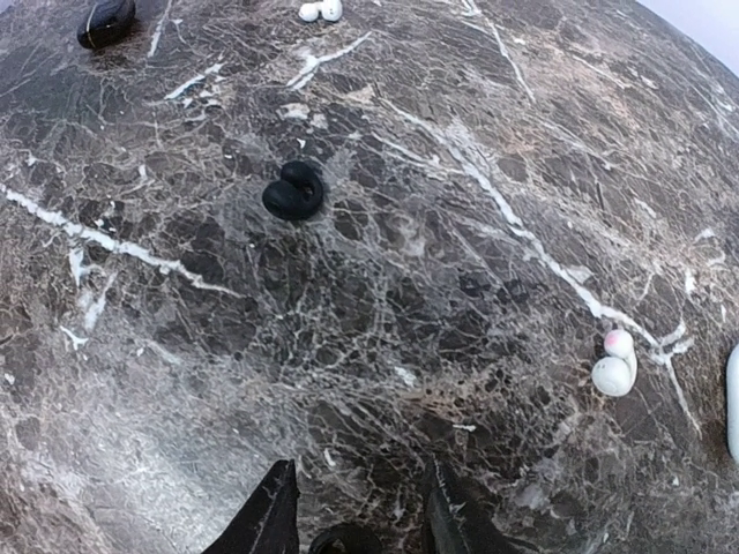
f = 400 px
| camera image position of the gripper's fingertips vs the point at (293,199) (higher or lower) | lower |
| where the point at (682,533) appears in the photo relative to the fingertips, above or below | below |
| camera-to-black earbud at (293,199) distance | 15.7 cm |
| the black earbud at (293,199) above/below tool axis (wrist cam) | up 4.9 cm |
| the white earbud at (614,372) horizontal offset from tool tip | right 9.9 cm |
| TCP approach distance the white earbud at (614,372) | 3.9 cm |
